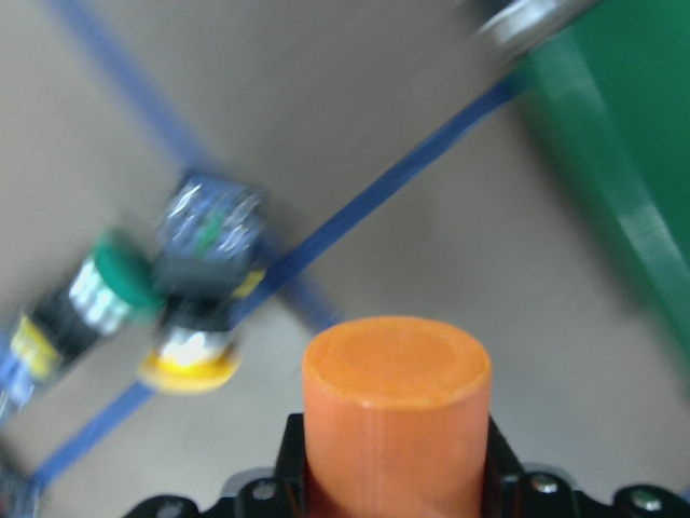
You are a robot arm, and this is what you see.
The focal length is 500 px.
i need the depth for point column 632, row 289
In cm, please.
It's 23.4 cm away.

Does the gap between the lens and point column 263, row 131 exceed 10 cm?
Yes.

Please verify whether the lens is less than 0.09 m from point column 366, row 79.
No.

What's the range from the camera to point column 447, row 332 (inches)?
5.1 in or so.

